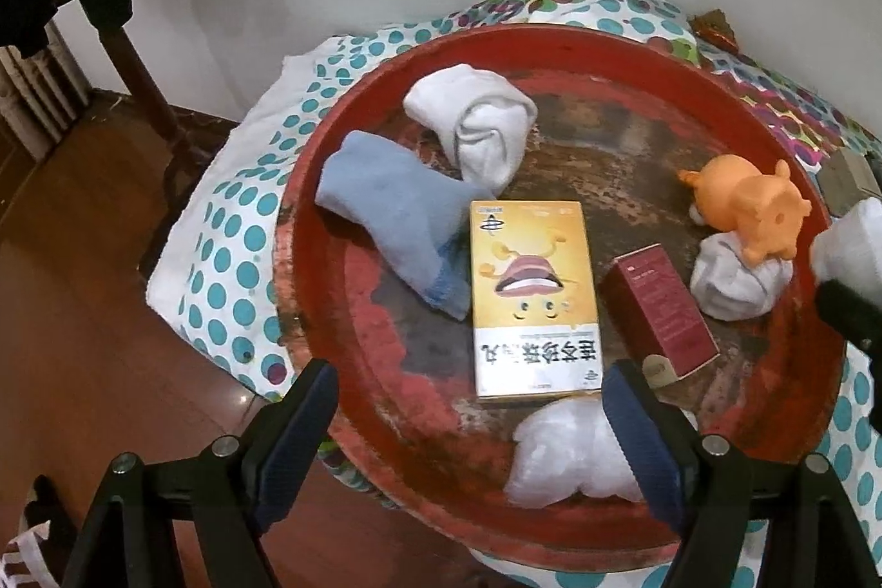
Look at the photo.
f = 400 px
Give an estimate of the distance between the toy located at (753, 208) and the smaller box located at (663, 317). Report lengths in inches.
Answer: 2.9 in.
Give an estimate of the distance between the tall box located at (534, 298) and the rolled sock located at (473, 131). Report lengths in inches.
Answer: 3.6 in.
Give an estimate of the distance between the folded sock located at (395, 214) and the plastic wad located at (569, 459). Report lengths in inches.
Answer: 4.8 in.
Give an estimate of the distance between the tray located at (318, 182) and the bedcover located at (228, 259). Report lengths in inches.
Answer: 8.2 in.
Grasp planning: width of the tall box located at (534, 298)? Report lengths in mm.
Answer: 51 mm.
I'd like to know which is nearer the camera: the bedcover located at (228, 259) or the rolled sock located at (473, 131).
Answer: The rolled sock.
